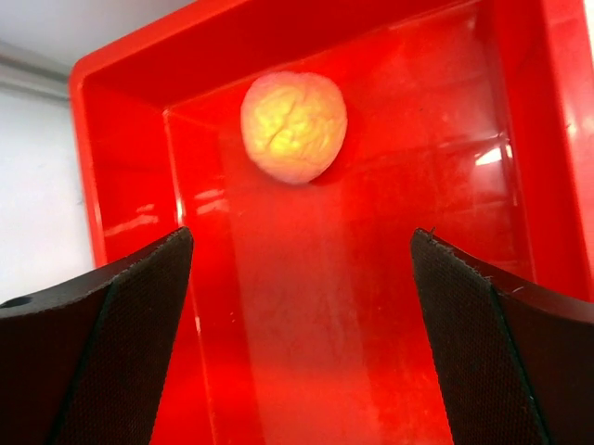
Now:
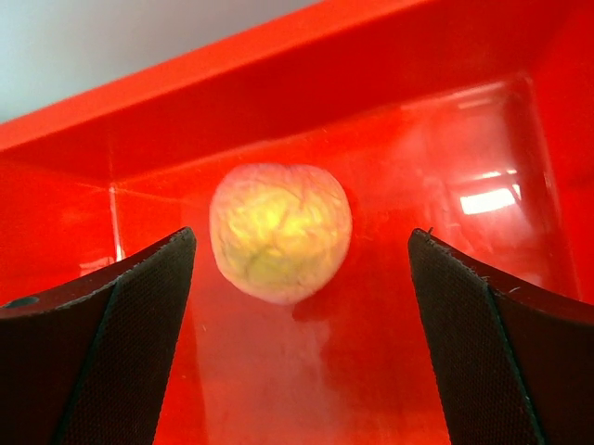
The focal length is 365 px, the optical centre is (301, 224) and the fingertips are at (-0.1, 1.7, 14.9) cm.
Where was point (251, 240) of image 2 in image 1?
[270, 123]
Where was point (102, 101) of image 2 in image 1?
[161, 29]
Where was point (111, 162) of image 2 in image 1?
[166, 88]
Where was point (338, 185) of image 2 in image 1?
[335, 87]
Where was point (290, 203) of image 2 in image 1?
[296, 95]
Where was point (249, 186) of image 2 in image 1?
[268, 86]
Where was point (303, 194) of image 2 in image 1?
[307, 89]
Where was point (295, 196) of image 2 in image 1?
[301, 90]
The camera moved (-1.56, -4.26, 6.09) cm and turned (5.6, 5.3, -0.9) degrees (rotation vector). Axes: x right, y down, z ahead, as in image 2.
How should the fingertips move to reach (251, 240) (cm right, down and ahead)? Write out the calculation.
In image 1: (270, 123)
Lens distortion: small
Without the rotation = (270, 123) rotated by (-5.6, -5.3, 0.9) degrees = (238, 159)
Disparity in y = 159 - 240 = -81 px
Pixels from centre = 159 - 224 = -65 px
Depth = (focal length * move down - pixels from centre * move ahead) / disparity = (365 * (-4.26) - (-65) * 6.09) / (-81) = (-1554.9 - (-395.85)) / (-81) = -1159.05 / (-81) = 14.3 cm
Right of the camera = (x - centre x) * depth / focal length = (251 - 301) * 14.3 / 365 = -2.0 cm
Down from the camera = (y - centre y) * depth / focal length = (240 - 224) * 14.3 / 365 = 0.6 cm
From the fingertips = (right, down, depth) - fingertips = (-2.0, 0.6, 14.3) - (-0.1, 1.7, 14.9) = (-1.9, -1.1, -0.6) cm
Would closing now pinch that exact spot? maybe
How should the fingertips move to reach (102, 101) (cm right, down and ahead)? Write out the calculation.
In image 1: (161, 29)
Lens distortion: small, but the shift is too small to rely on once the turn is undone
Depth ≈ 15.4 cm
Right of the camera ≈ -8.5 cm
Down from the camera ≈ -5.3 cm
From the fingertips = (right, down, depth) - fingertips = (-8.5, -5.3, 15.4) - (-0.1, 1.7, 14.9) = (-8.4, -7.0, 0.5) cm
Would closing now pinch that exact spot? no
